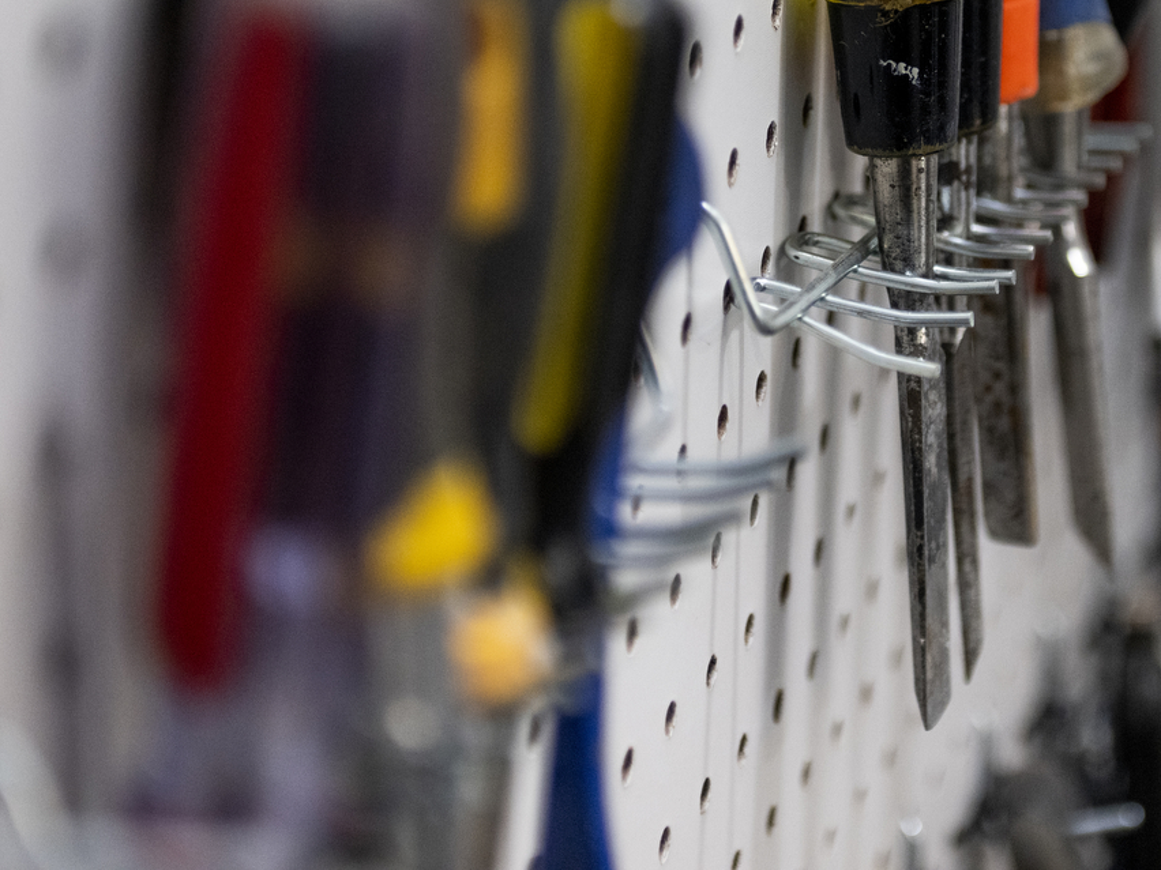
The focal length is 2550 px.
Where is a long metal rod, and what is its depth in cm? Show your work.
Pixel: (920, 425)
Edges: (904, 155), (932, 722)
Size in pixels = √((932 - 904)² + (722 - 155)²) = 568 px
Real size ≈ 12.2 cm
Depth = focal length · real size / size in pixels = 2550 · 12.2 / 568 = 54.8 cm
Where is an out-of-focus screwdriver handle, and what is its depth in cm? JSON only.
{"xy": [598, 260], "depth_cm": 46.1}
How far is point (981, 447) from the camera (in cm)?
61.5
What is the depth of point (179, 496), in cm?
39.9
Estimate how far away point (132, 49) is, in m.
0.404
